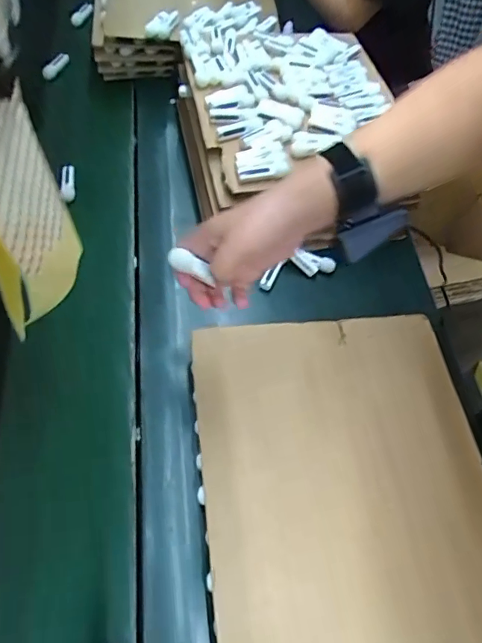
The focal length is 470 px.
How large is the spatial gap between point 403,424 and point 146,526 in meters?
0.305

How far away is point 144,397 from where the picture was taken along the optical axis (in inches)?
22.33

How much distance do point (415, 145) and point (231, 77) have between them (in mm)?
372

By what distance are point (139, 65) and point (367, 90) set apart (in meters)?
0.405

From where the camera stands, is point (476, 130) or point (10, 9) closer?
point (10, 9)

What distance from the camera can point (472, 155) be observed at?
397mm

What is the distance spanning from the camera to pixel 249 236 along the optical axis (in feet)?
1.282

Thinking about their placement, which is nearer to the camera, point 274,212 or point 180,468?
point 274,212

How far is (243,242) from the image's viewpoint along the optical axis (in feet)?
1.290

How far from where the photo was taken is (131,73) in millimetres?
836

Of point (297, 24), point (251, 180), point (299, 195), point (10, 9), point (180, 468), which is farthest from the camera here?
point (297, 24)

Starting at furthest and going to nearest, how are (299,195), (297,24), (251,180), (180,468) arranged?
(297,24)
(251,180)
(180,468)
(299,195)

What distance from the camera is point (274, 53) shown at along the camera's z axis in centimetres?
70.6

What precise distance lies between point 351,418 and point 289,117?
0.402 meters

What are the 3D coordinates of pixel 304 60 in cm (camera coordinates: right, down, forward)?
(9.4, -38.8, 69.8)

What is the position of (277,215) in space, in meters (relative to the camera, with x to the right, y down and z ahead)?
(0.030, -0.086, 0.384)

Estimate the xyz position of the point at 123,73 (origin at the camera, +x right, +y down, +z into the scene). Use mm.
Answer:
(-209, -442, 836)

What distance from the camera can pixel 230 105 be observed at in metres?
0.640

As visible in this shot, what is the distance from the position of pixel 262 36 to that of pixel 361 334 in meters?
0.507

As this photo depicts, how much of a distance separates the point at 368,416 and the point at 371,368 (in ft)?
0.182

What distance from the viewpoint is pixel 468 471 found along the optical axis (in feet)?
1.718

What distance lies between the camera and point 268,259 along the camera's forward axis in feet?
1.370
